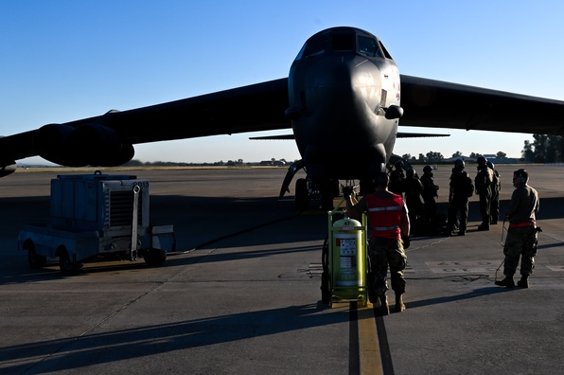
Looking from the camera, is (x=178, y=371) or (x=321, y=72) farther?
(x=321, y=72)

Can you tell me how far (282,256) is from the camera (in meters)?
10.4

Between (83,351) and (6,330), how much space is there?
1.29 meters

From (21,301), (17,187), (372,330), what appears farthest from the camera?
(17,187)

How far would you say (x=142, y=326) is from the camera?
6.06 meters

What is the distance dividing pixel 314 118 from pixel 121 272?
219 inches

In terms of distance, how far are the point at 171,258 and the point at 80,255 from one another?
5.76ft

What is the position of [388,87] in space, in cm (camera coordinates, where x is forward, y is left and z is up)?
(1368, -252, 236)

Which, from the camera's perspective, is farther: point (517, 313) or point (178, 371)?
point (517, 313)

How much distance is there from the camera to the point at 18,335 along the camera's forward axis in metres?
5.95

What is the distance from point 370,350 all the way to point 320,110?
8361 millimetres

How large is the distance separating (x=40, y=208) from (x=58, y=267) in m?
12.5

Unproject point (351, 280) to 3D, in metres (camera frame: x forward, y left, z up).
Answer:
(6.51, -0.78, -1.03)

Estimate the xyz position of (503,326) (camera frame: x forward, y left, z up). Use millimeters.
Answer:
(5568, -2161, -1352)

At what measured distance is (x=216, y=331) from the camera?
579 cm

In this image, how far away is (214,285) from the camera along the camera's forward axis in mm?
8014

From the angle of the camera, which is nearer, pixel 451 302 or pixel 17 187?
pixel 451 302

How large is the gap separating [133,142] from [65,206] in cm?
1551

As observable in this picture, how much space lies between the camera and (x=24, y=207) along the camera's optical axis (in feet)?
74.1

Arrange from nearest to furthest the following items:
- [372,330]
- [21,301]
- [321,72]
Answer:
[372,330] → [21,301] → [321,72]

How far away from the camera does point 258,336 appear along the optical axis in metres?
5.57

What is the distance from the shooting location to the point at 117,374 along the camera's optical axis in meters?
4.70

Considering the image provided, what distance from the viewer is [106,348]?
5397 millimetres
